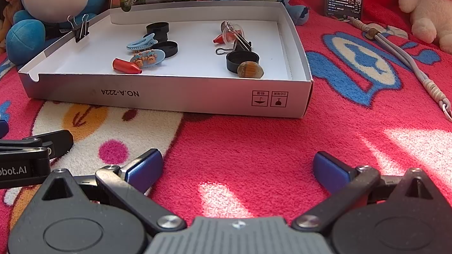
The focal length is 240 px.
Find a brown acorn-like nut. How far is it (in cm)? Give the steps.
Pixel: (248, 69)
Endpoints: (237, 69), (263, 70)
Span in the image = sqrt((263 - 237)^2 + (70 - 69)^2) = 26 px
Physical span ≈ 2.3 cm
Depth = focal length * physical span / span in the image = 240 * 2.3 / 26 = 21.2 cm
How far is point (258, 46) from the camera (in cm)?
28.1
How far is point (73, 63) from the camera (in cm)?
24.7
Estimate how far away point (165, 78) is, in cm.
16.5
